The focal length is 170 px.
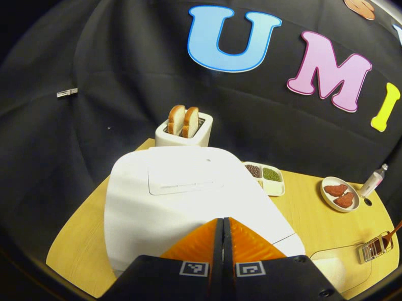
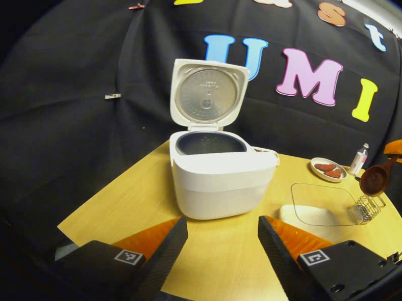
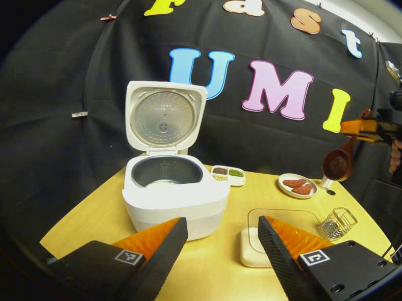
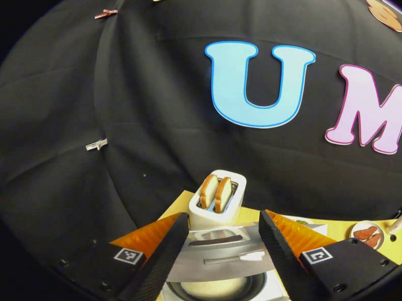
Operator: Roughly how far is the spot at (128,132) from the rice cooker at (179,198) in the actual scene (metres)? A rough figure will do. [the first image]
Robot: 0.62
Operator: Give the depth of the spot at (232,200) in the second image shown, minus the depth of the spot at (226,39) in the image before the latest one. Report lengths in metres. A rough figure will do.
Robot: -0.32
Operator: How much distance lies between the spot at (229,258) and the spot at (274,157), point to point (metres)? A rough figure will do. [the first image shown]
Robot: 0.64
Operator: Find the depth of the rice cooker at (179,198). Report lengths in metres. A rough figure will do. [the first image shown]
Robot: 0.20
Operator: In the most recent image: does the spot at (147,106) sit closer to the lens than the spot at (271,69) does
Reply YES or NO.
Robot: NO.
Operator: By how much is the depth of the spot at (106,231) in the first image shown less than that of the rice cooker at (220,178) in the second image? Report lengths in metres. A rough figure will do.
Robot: 0.15
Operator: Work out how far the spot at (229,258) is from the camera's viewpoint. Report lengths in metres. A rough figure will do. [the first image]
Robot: 0.08
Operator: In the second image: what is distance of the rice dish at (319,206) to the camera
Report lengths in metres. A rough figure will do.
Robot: 0.41
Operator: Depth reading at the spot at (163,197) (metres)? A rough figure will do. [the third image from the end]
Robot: 0.45
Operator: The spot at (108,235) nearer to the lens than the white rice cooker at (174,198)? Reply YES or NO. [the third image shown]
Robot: NO.
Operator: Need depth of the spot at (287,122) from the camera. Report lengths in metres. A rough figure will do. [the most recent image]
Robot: 0.44
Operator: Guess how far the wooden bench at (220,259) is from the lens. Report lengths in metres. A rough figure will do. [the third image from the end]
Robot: 0.27
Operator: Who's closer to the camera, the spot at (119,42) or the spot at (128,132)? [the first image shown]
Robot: spot at (119,42)
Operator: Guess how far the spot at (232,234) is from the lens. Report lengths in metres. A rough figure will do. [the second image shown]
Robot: 0.34
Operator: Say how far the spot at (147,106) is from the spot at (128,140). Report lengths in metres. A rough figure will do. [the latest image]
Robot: 0.21
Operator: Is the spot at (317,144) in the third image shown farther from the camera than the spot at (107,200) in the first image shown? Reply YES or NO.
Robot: YES.
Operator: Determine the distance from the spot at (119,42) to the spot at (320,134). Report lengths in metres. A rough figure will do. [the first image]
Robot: 0.95
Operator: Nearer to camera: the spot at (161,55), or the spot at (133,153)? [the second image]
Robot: spot at (161,55)
